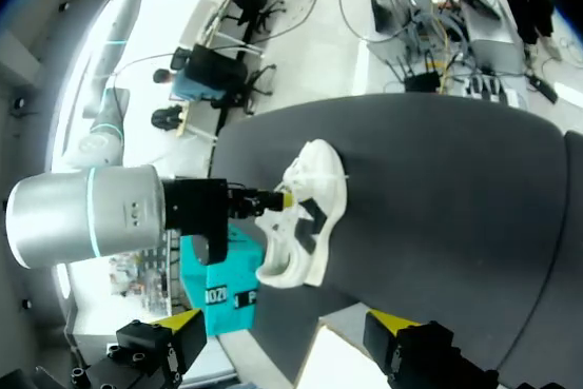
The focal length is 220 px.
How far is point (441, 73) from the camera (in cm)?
65.1
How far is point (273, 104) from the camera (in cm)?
195.9
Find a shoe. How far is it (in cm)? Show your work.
Pixel: (298, 231)
Opposite edges: (277, 286), (324, 140)
Span in the image = √((324 - 277)² + (286 - 140)²) = 153 px
Physical span ≈ 28.2 cm
Depth = focal length · physical span / span in the image = 220 · 28.2 / 153 = 40.5 cm
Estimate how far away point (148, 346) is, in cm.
5.8
